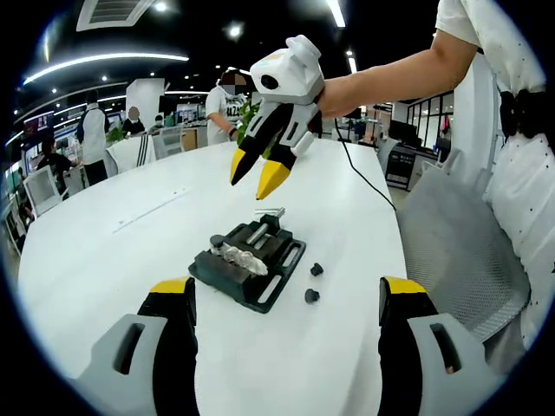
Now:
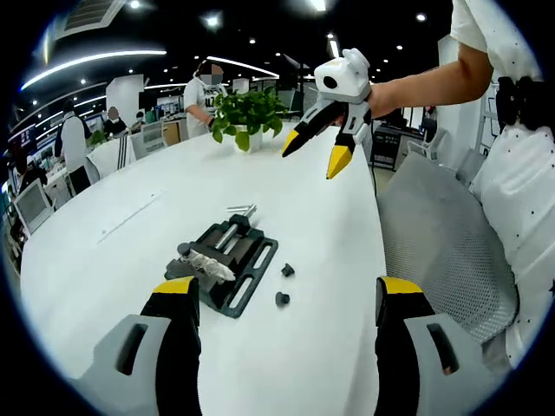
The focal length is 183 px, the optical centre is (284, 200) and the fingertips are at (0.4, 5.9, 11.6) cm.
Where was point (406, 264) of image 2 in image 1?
[424, 268]
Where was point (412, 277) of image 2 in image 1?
[429, 279]
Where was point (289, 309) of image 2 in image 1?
[318, 306]
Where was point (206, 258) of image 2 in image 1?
[240, 251]
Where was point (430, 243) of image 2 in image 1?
[446, 248]
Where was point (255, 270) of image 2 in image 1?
[284, 268]
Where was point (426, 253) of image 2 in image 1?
[442, 257]
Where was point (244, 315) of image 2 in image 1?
[273, 311]
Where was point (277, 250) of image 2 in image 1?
[305, 250]
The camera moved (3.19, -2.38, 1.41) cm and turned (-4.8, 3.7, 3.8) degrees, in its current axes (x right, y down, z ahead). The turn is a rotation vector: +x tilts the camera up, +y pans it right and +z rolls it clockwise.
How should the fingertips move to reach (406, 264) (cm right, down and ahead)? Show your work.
Match in image 1: (424, 268)
Lens distortion: too large to triangulate
Estimated depth ≈ 24.4 cm
Right of the camera ≈ 20.4 cm
Down from the camera ≈ 10.8 cm
From the fingertips = (right, down, depth) - fingertips = (20.4, 10.8, 24.4) - (0.4, 5.9, 11.6) = (20.0, 4.9, 12.8) cm
If I closed now, would that point be between the fingertips? no
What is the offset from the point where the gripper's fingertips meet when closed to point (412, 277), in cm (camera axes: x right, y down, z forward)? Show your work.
Match in image 1: (429, 279)
Lens distortion: too large to triangulate
Estimated depth ≈ 21.4 cm
Right of the camera ≈ 19.8 cm
Down from the camera ≈ 12.0 cm
From the fingertips = (right, down, depth) - fingertips = (19.8, 12.0, 21.4) - (0.4, 5.9, 11.6) = (19.4, 6.1, 9.8) cm
If I closed now, would that point be between the fingertips? no
